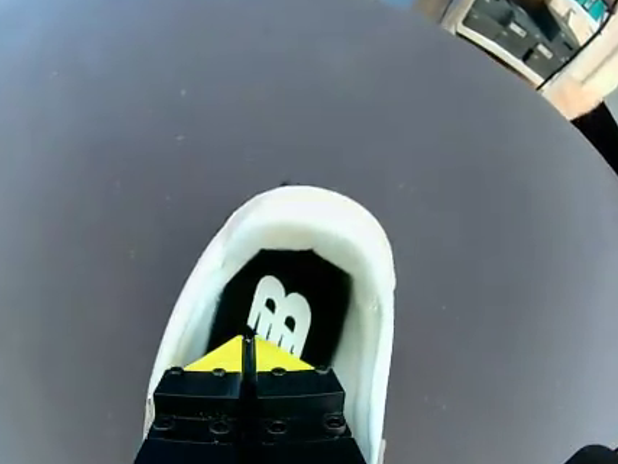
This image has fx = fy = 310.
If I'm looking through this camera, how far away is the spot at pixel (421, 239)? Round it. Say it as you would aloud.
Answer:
twenty-one centimetres
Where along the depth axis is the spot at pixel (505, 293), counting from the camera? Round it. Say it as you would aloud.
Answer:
twenty-one centimetres
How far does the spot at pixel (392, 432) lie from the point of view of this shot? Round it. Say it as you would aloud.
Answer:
eighteen centimetres
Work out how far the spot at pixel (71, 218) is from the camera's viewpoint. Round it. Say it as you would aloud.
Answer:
seventeen centimetres
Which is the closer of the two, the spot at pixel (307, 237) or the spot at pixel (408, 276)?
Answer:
the spot at pixel (307, 237)
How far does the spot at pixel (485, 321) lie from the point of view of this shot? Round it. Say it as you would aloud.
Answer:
twenty centimetres
